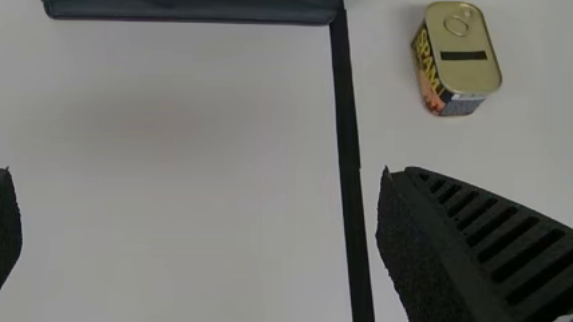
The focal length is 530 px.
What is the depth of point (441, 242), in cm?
8.7
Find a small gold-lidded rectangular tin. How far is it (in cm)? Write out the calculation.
Position in the image: (451, 47)
Edges: (438, 3), (469, 112)
Span in the image = √((469 - 438)² + (112 - 3)²) = 113 px
Physical span ≈ 10.6 cm
Distance = focal length · physical span / span in the image = 530 · 10.6 / 113 = 49.7 cm
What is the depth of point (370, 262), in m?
0.432
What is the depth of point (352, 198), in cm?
45.5
